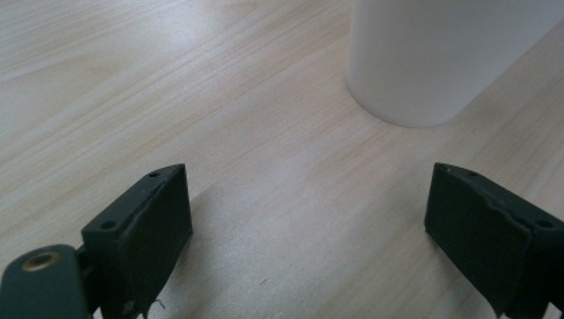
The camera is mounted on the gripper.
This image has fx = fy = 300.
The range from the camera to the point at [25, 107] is 15 centimetres.
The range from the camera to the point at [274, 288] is 11 centimetres.
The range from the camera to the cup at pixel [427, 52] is 10 centimetres.
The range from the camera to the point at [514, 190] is 13 centimetres.
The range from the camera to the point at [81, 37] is 17 centimetres.
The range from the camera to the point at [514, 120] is 15 centimetres.
